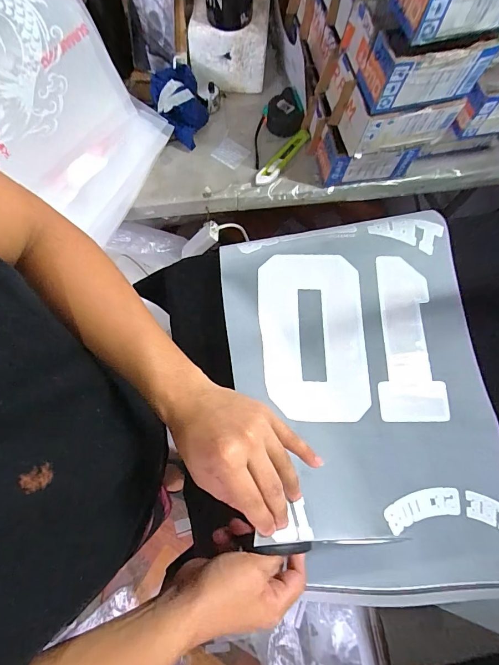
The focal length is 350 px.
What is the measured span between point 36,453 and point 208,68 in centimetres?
76.1

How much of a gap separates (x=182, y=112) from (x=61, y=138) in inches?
8.60

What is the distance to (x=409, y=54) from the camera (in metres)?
0.444

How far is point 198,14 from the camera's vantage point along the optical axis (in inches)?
24.68

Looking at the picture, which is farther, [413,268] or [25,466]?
[413,268]

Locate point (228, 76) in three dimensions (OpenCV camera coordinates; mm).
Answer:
(-43, -510, 706)

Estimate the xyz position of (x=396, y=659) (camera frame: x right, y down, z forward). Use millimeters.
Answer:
(180, 403, 427)

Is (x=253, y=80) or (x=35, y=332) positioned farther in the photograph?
(x=253, y=80)

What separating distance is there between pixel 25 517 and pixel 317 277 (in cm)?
38.4

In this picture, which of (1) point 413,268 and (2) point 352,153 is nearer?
(1) point 413,268

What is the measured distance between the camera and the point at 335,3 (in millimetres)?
535

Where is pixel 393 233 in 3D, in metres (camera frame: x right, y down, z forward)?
(0.198, -0.135, 0.491)

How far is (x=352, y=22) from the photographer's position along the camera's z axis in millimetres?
505

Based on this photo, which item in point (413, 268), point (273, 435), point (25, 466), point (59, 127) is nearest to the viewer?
point (25, 466)

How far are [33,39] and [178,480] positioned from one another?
108.9 centimetres

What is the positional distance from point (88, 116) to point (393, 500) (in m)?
0.730

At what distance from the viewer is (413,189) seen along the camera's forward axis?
71.6 cm

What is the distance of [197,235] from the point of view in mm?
748

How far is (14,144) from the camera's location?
1.692 feet

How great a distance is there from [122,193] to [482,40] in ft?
1.929

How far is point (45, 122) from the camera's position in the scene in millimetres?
545

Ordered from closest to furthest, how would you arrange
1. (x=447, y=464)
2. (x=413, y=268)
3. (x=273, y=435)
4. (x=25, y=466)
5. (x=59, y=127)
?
(x=25, y=466)
(x=273, y=435)
(x=447, y=464)
(x=413, y=268)
(x=59, y=127)

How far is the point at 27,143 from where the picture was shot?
53.1 centimetres
